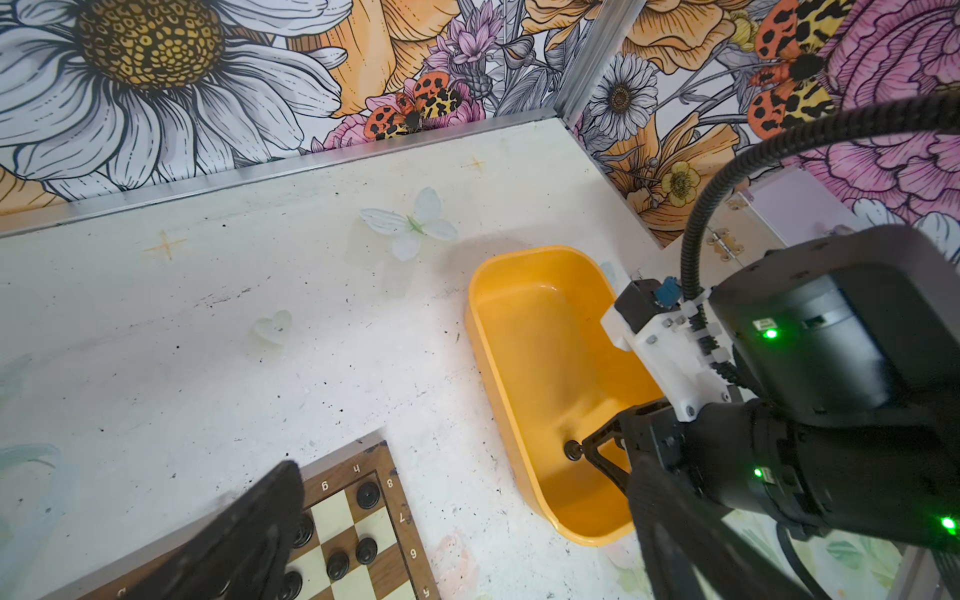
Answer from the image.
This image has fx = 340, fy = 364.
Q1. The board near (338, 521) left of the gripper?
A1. Yes.

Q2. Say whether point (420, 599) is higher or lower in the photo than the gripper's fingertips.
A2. Lower.

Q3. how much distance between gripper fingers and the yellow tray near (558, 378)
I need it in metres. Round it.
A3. 0.30 metres.

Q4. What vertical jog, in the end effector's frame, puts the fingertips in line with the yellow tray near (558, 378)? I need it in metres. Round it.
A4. Down: 0.16 metres.

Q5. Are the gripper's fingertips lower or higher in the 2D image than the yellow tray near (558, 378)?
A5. Lower.

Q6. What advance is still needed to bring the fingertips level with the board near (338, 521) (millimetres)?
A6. 99 millimetres.

